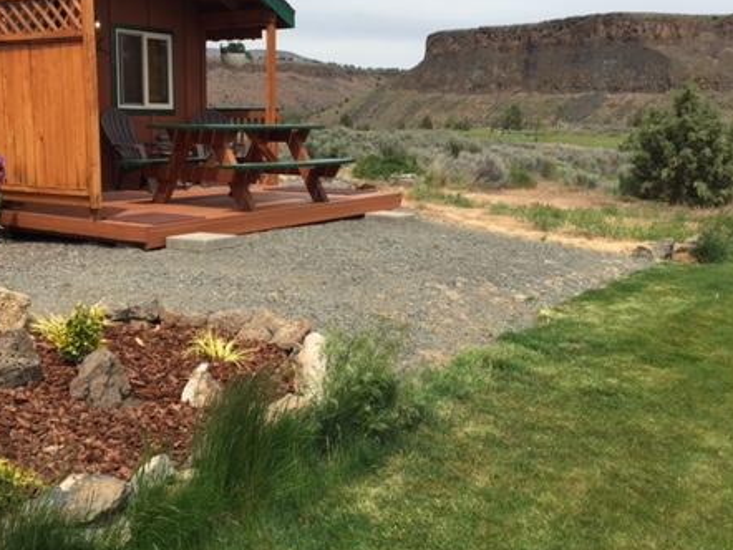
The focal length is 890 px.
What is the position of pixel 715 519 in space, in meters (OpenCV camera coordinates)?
(1.27, 0.89, 3.29)

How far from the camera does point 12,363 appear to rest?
3.56m

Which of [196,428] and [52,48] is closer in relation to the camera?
[196,428]

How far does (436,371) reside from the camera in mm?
4751

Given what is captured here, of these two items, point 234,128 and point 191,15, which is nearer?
point 234,128

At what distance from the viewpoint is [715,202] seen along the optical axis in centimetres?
1554

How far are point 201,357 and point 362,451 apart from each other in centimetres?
100

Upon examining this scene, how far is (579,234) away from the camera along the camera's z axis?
35.6 ft

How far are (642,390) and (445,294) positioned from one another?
2.06 meters

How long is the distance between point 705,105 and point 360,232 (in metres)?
9.71

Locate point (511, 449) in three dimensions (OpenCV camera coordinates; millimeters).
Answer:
(621, 749, 3838)

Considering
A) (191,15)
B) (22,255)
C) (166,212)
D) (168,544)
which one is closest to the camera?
(168,544)

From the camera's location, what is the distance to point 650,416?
434 cm

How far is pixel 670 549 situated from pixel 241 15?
9649 millimetres

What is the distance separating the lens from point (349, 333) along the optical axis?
5.12 meters

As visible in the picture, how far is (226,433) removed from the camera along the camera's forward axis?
3080 mm

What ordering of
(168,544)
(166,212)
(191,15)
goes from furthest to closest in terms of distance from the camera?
1. (191,15)
2. (166,212)
3. (168,544)

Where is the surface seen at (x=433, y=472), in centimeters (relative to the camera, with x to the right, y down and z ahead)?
(27, 78, 354)

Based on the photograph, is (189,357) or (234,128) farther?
(234,128)

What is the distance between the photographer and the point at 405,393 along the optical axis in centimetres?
406

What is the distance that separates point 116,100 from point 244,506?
27.1 feet

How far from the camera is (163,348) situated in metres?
4.25

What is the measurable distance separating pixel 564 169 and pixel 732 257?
12.1m
